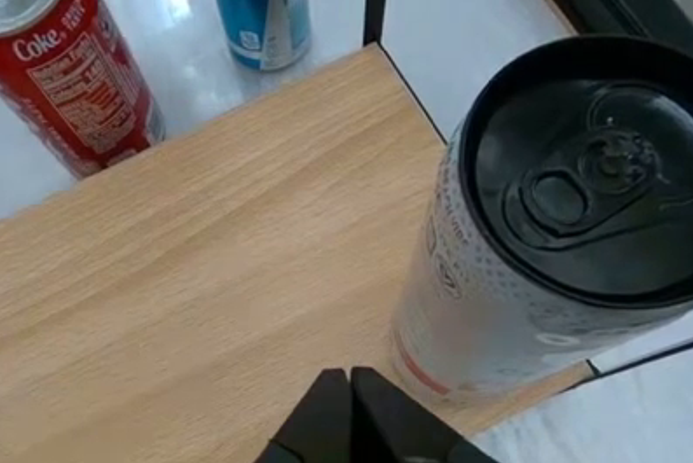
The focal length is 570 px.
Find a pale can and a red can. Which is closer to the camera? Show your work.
Pale can: pixel (604, 205), depth ≈ 10.6 cm
Red can: pixel (39, 41), depth ≈ 22.3 cm
Compare the depths: 10.6 < 22.3
Closer to the camera: pale can
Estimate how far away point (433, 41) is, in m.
0.35
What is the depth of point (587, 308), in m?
0.10
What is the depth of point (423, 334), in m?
0.18
